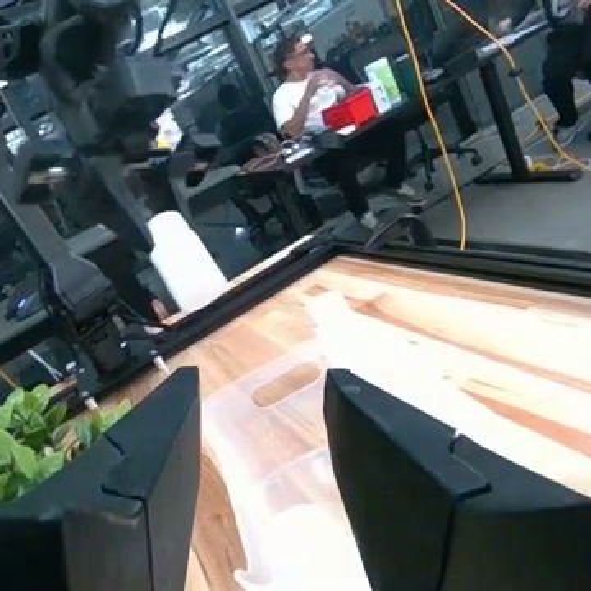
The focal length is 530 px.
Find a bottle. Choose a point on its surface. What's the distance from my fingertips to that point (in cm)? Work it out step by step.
Where the fingertips would meet: at (271, 384), depth ≈ 10.9 cm
Bottle: at (189, 271), depth ≈ 39.0 cm
Forward = object depth - fingertip depth = 39.0 - 10.9 = 28.1 cm
Right of the fingertips ≈ -3.3 cm
Down from the fingertips ≈ -3.6 cm
Straight-line distance = √(forward² + right² + down²) = √(28.1² + (-3.3)² + (-3.6)²) = 28.5 cm
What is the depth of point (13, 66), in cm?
45.9
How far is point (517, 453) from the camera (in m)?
0.318
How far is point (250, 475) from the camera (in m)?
0.424
